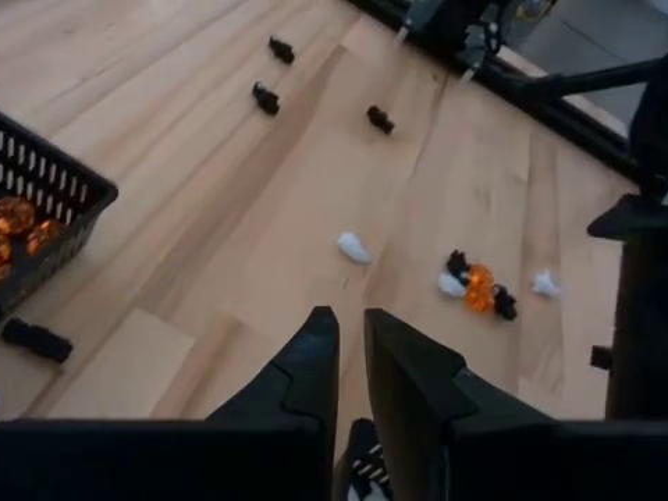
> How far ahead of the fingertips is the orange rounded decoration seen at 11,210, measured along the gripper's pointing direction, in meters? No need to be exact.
Close to 0.16 meters.
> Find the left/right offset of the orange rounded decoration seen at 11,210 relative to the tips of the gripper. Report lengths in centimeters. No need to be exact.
Just about 19 centimeters to the left.
